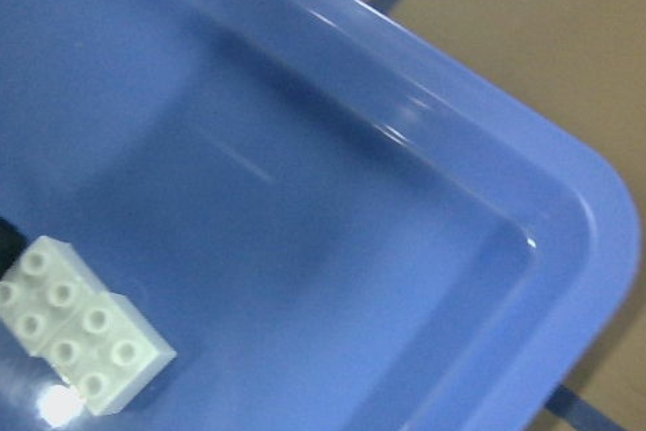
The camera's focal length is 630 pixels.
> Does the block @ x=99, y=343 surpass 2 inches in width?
No
